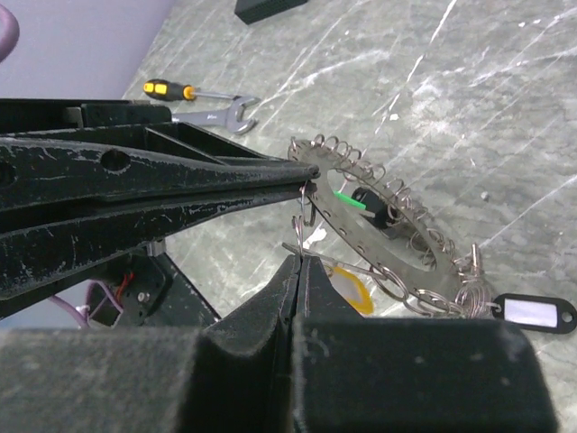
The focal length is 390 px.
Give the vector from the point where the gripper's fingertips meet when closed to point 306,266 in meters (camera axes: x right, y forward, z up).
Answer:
(0.000, -0.021, 0.002)

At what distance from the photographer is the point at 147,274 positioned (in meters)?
0.49

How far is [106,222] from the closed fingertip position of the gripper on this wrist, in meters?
0.07

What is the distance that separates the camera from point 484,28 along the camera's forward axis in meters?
0.31

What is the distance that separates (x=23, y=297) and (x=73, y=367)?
13.3 centimetres

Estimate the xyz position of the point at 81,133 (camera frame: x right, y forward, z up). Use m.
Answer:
(-0.078, 0.154, 0.031)

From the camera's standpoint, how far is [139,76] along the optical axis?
2.216ft

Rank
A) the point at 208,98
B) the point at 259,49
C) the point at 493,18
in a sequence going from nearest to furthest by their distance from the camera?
the point at 493,18 < the point at 259,49 < the point at 208,98

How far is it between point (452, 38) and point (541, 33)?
0.07 metres

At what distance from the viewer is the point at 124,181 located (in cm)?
14.5

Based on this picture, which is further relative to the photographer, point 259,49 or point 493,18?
point 259,49

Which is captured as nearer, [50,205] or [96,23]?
[50,205]

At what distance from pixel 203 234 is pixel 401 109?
10.21 inches

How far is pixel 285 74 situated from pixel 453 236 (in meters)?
0.28

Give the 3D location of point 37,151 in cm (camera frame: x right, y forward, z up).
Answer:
(-7.8, 12.8, 2.0)

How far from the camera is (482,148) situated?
28.9cm

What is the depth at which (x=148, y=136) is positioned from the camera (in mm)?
181

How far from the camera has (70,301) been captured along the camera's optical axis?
23.41 inches

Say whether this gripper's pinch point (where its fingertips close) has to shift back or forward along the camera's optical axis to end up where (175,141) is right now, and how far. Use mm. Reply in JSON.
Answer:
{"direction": "forward", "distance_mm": 28}

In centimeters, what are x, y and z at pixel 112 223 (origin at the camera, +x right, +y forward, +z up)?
(-6.4, 14.7, -0.2)

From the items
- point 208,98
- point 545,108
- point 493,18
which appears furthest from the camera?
point 208,98

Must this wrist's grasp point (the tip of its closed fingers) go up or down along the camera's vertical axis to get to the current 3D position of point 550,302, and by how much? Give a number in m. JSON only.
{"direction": "down", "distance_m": 0.037}

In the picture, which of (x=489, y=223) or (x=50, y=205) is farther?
(x=489, y=223)

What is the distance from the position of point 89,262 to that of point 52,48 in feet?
2.04

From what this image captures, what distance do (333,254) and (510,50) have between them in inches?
8.71

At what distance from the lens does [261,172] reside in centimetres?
16.1

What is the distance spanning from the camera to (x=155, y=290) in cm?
47.0
